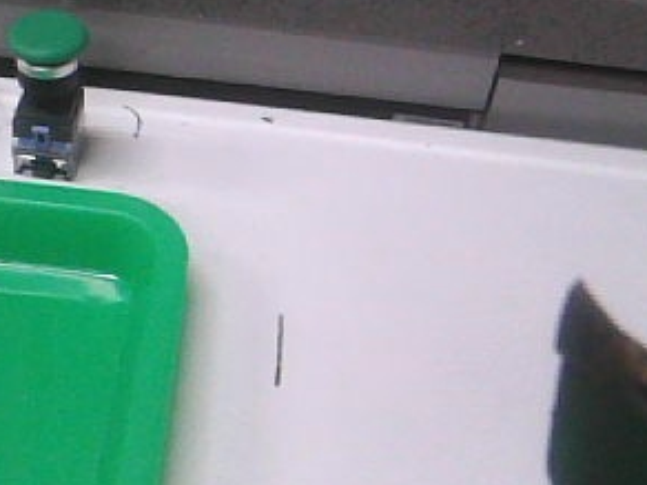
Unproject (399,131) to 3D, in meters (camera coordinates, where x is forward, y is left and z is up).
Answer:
(0.587, -0.041, 0.059)

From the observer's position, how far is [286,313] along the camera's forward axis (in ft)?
1.588

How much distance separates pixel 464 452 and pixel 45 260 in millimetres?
193

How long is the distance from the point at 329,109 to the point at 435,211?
92 millimetres

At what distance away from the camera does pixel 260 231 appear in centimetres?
51.8

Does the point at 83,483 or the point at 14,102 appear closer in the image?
the point at 83,483

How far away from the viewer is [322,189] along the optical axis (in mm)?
546

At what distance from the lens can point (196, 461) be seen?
1.389 feet

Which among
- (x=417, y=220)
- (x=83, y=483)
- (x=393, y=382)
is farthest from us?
(x=417, y=220)

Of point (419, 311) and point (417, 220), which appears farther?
point (417, 220)

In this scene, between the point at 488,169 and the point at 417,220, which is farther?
the point at 488,169

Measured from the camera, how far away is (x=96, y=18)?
556 millimetres

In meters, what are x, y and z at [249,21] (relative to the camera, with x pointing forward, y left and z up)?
(0.546, 0.037, 0.112)

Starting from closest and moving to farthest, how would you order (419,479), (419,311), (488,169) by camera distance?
(419,479) < (419,311) < (488,169)

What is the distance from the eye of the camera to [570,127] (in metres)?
0.604

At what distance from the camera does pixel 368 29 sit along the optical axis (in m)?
0.547

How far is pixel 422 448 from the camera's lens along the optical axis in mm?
445

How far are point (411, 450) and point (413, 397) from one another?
0.085 feet

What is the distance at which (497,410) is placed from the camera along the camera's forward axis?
465 millimetres

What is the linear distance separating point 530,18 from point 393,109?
0.309 ft

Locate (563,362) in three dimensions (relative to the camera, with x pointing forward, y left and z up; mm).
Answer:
(116, -24, -12)

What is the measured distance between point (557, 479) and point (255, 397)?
1.096 ft

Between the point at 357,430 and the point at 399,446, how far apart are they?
0.017 metres
